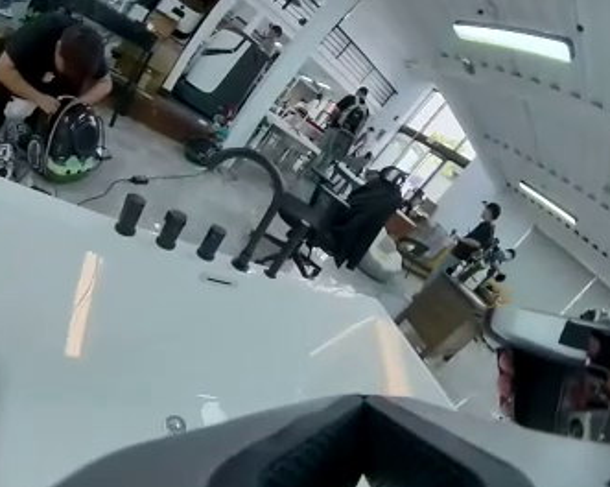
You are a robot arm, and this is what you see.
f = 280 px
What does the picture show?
A tilted view of a bright workshop with several people at work, seen over a glossy white surface with a row of short black cylinders and a curved black tube along its edge.
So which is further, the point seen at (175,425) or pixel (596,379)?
the point seen at (175,425)
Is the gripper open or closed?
It's hard to tell, as only part of the dark shape at the bottom edge is in view.
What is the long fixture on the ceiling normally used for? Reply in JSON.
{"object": "ceiling light", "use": "lighting the room"}
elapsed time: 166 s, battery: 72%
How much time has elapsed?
166 s
